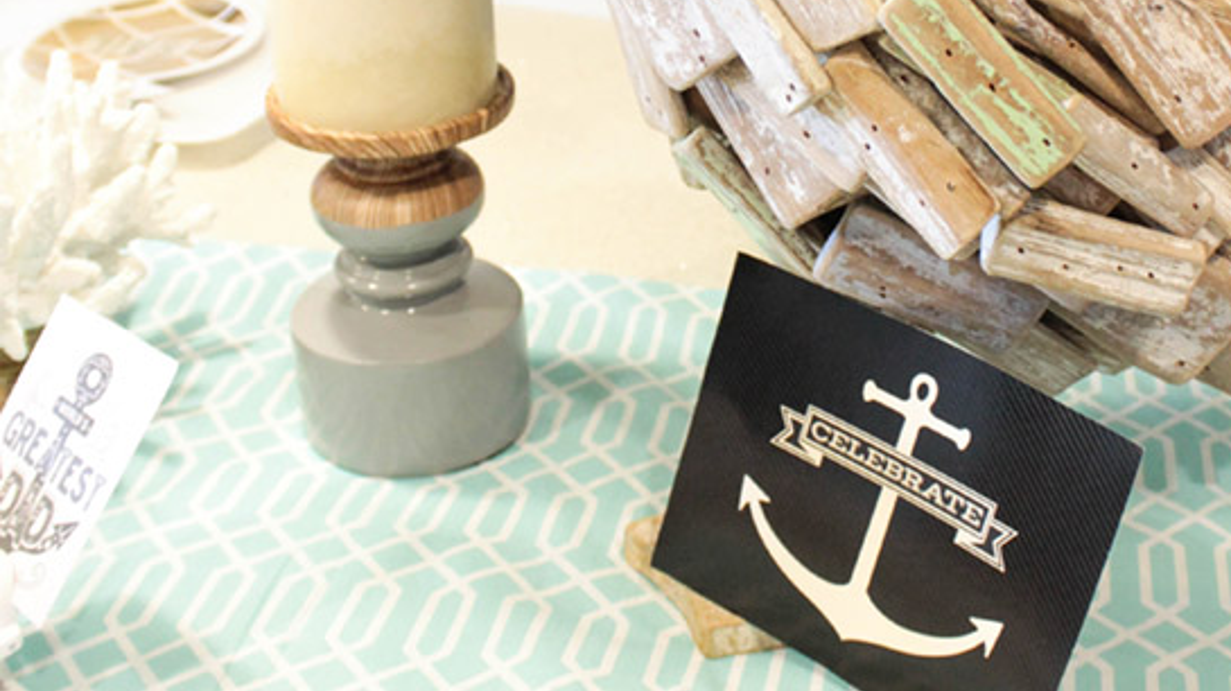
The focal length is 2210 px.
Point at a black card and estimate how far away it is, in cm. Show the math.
Location: (893, 511)
Edges: (717, 344), (1060, 669)
Apparent span = √((1060 - 717)² + (669 - 344)²) = 473 px
True span ≈ 15.9 cm
Distance from the camera = focal length · true span / apparent span = 2210 · 15.9 / 473 = 74.3 cm
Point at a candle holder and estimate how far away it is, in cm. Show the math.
Location: (407, 303)
Edges: (394, 132), (421, 470)
Apparent span = √((421 - 394)² + (470 - 132)²) = 339 px
True span ≈ 12.9 cm
Distance from the camera = focal length · true span / apparent span = 2210 · 12.9 / 339 = 84.1 cm
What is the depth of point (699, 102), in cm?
77.0
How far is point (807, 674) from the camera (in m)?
0.754
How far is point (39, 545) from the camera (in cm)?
75.3
